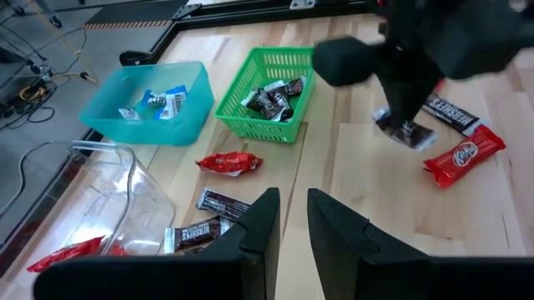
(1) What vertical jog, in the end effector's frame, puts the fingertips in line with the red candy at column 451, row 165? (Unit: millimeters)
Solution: Shift 57 mm down.
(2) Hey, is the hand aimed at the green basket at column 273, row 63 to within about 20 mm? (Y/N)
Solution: N
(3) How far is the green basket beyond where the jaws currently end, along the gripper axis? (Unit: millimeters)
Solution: About 361 mm.
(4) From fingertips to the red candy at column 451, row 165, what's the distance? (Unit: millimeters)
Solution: Looks like 259 mm.
